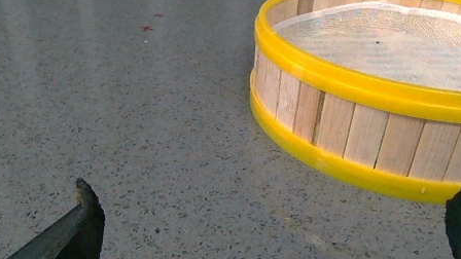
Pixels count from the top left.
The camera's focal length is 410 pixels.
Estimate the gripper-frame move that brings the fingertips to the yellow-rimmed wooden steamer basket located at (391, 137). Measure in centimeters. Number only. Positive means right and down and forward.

[7.1, 4.4, 10.0]

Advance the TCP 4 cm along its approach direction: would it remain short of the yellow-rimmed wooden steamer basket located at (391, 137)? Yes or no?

Yes.

